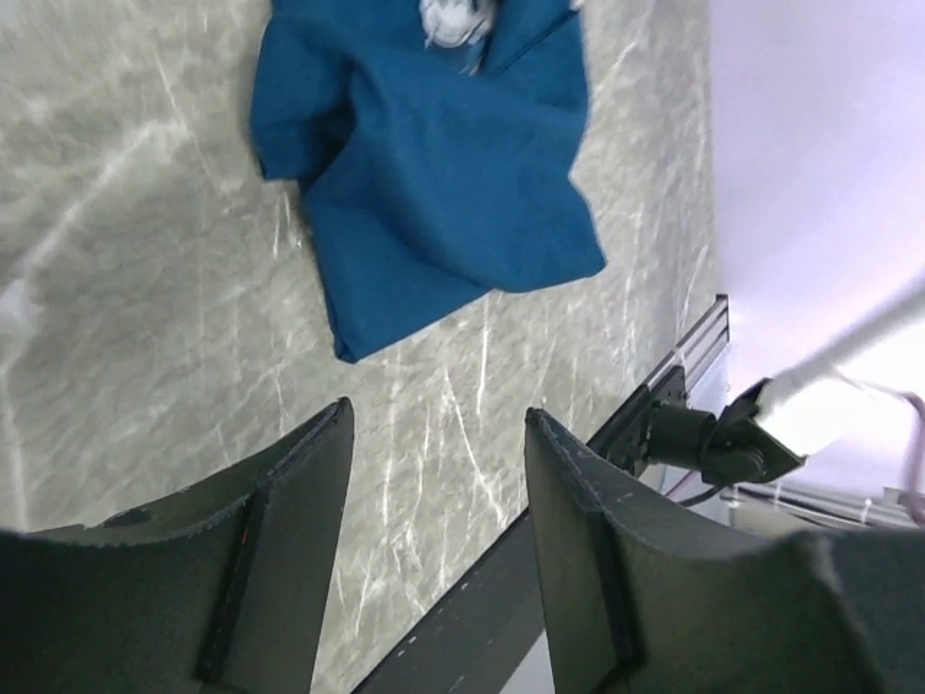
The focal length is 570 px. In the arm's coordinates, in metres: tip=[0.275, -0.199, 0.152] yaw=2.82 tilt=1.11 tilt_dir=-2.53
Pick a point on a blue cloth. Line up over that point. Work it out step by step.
Blue cloth: at (428, 165)
Spot straight below the gripper: (201, 374)
Offset right in the picture ≈ 0.081 m
Offset up in the picture ≈ 0.093 m
Picture right, in the arm's axes = (cos(yaw), sin(yaw)) = (cos(2.82), sin(2.82)) = (-0.949, 0.316)
Picture up, in the arm's axes = (-sin(yaw), cos(yaw)) = (-0.316, -0.949)
Move = offset right × picture right + offset up × picture up = 0.081 × (-0.949, 0.316) + 0.093 × (-0.316, -0.949) = (-0.106, -0.063) m
Goal = tip + move = (0.275, -0.199) + (-0.106, -0.063) = (0.169, -0.262) m
Distance to move = √((-0.106)² + (-0.063)²) = 0.123 m
Already lined up (within 0.02 m)? 0.123 ≥ 0.02, so no
